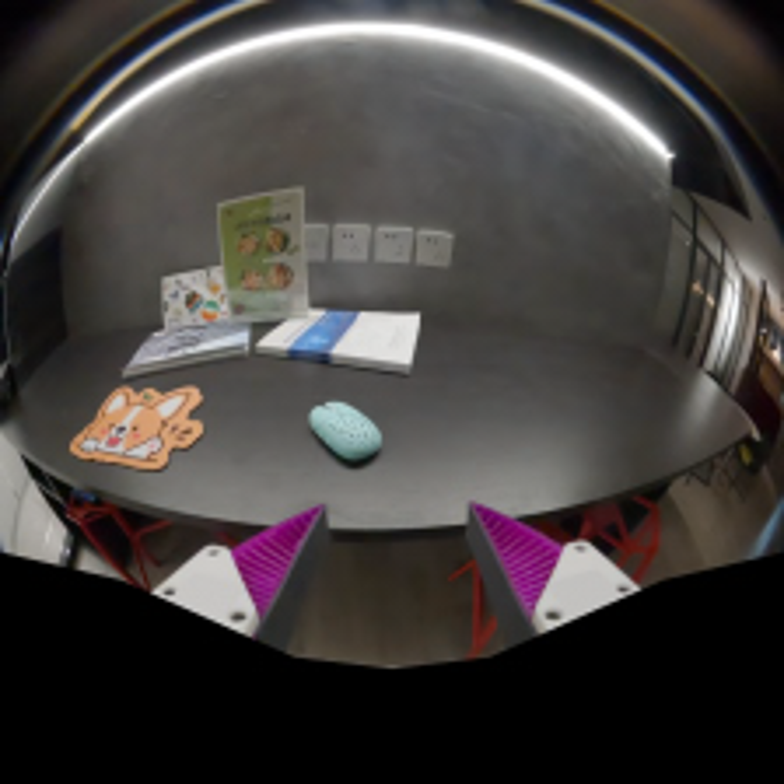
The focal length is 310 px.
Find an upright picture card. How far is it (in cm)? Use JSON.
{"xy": [260, 250], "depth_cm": 59.2}
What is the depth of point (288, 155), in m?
0.537
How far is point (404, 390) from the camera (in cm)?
48.1
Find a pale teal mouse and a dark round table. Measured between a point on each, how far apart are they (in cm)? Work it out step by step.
Pale teal mouse: at (344, 432), depth ≈ 34.0 cm
Dark round table: at (491, 421), depth ≈ 42.4 cm
Gap in the image plane ≈ 19.6 cm
Depth gap = 42.4 - 34.0 = 8.4 cm
Distance = √(gap in the image plane² + depth gap²) = √(19.6² + 8.4²) = 21.3 cm
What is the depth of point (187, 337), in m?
0.587
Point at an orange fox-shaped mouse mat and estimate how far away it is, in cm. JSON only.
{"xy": [141, 428], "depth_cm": 33.2}
